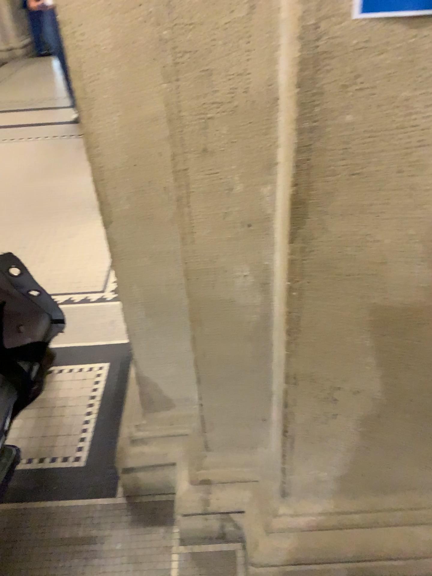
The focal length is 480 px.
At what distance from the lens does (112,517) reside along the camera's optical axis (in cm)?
144

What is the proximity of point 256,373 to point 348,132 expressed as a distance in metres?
0.62

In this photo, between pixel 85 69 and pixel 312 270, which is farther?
pixel 85 69

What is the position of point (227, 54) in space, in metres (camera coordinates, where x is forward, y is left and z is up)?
(0.72, -0.02, 0.35)

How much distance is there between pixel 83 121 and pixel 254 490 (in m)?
0.97

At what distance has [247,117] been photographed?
0.77 m

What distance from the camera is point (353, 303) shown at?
2.68 feet

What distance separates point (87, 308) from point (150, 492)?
1062 mm

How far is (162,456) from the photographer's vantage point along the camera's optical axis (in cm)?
141

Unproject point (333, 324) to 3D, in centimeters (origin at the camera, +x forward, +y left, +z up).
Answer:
(84, -20, -7)

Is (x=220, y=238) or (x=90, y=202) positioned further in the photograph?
(x=90, y=202)

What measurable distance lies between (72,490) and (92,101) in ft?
3.92

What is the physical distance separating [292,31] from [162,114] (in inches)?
14.7

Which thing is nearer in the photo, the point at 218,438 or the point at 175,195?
the point at 175,195

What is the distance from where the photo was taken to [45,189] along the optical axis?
11.6 ft

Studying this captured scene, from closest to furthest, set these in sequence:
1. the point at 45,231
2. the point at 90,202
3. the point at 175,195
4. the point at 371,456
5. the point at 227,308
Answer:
1. the point at 175,195
2. the point at 227,308
3. the point at 371,456
4. the point at 45,231
5. the point at 90,202

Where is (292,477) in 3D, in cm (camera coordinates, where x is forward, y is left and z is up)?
(111, -18, -44)

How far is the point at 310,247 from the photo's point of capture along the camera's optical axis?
0.75 metres

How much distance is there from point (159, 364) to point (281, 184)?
0.73m

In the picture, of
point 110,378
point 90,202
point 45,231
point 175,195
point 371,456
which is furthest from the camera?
point 90,202

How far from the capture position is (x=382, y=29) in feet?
1.90

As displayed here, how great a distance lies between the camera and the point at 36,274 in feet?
8.28

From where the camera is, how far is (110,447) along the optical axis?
164cm
